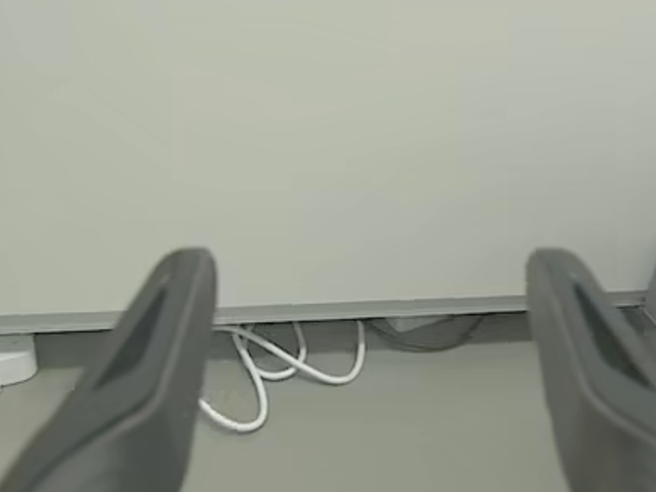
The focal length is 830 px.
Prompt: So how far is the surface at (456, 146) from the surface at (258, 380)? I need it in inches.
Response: 12.1 in.

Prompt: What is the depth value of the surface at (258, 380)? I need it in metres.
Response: 0.843 m.

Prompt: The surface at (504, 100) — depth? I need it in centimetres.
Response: 74.8 cm.

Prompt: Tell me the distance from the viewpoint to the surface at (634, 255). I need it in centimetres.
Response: 87.3 cm.

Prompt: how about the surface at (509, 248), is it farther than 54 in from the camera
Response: No.

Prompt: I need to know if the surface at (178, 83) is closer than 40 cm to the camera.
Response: No.

